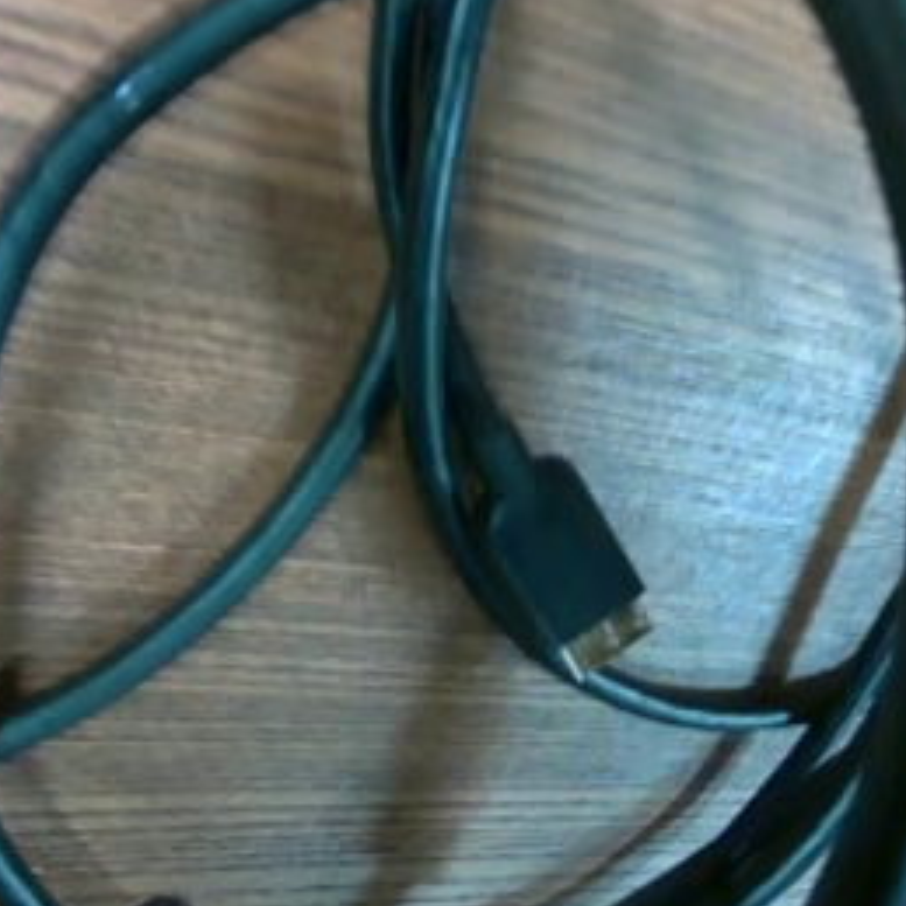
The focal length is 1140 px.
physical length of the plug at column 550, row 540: 1.1 inches
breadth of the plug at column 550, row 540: 0.6 inches
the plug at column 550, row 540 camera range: 5.9 inches
